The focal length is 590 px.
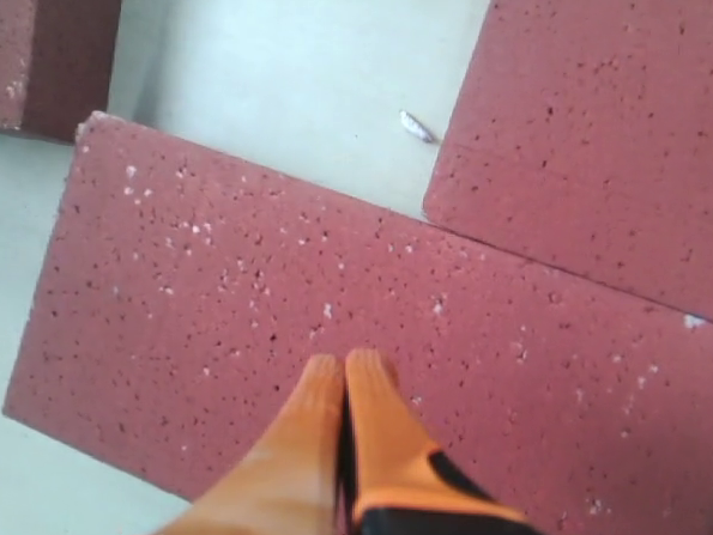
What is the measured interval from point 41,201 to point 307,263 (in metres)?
0.15

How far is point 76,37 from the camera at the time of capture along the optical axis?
0.767 ft

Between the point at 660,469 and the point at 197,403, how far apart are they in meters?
0.15

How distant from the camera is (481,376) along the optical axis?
191mm

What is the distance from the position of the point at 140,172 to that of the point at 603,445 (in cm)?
17.7

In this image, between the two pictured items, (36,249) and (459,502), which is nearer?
(459,502)

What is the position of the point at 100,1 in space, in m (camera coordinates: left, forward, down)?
(0.107, 0.243, -0.111)

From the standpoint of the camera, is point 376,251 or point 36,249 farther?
point 36,249

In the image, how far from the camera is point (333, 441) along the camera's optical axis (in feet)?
0.28

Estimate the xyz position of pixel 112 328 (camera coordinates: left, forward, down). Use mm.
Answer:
(89, 216, 22)

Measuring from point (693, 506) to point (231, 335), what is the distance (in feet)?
0.50

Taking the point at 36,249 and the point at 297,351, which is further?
the point at 36,249

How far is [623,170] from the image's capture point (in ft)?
0.59

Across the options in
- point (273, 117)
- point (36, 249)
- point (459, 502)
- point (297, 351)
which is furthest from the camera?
point (36, 249)

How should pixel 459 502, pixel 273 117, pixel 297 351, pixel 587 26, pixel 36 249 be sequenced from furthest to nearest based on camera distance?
pixel 36 249 → pixel 273 117 → pixel 297 351 → pixel 587 26 → pixel 459 502

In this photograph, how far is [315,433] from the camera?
8.6 centimetres

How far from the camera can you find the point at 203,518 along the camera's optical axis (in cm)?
6.5

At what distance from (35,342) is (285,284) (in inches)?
3.95

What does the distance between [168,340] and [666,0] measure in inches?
7.63

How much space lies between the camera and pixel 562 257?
0.18 metres

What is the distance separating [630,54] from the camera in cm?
17.6

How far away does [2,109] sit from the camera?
0.715ft

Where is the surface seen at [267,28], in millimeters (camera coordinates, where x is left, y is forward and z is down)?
(38, 248, -102)
